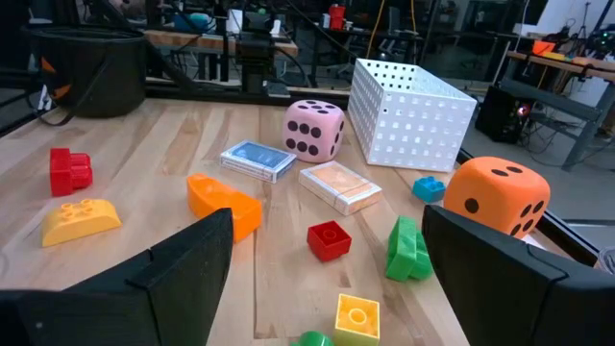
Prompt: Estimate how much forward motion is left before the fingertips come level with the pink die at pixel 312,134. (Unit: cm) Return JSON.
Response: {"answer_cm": 35.7}

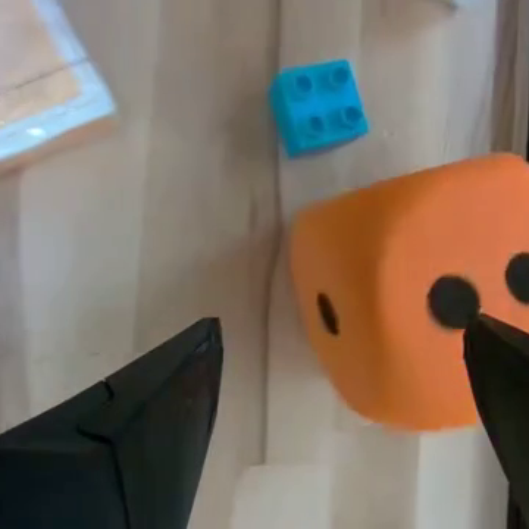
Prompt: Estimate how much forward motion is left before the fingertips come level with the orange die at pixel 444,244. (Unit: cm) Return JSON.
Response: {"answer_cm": 3.9}

